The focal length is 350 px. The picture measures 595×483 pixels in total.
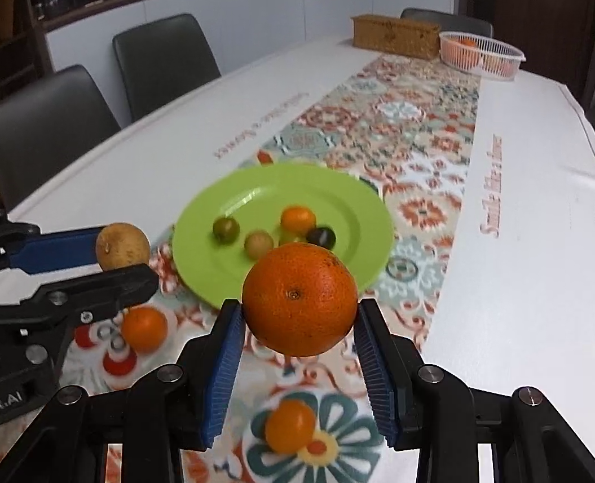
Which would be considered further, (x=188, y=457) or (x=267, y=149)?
(x=267, y=149)

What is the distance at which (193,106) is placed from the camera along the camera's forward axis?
0.65 meters

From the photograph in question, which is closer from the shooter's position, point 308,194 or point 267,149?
point 308,194

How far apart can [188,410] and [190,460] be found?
0.595 feet

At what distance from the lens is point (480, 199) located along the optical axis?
0.39 metres

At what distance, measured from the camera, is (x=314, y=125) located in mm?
546

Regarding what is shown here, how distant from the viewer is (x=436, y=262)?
0.33 metres

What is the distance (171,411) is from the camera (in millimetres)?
72

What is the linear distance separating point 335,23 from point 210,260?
1.98 metres

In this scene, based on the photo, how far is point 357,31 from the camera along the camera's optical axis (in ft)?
2.95

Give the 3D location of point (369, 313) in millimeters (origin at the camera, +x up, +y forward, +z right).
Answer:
(-24, 111, 24)

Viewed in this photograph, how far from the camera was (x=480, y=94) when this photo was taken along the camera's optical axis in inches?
25.86

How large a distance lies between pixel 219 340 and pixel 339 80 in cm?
73.1

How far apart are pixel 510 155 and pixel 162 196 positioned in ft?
1.72

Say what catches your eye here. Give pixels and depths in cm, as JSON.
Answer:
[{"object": "table", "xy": [549, 221], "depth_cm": 35.6}]

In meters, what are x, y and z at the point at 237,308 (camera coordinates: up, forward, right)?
(-0.023, 0.115, -0.020)

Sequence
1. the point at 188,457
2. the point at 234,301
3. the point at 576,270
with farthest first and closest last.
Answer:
the point at 576,270 > the point at 188,457 > the point at 234,301

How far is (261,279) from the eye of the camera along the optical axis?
0.12m
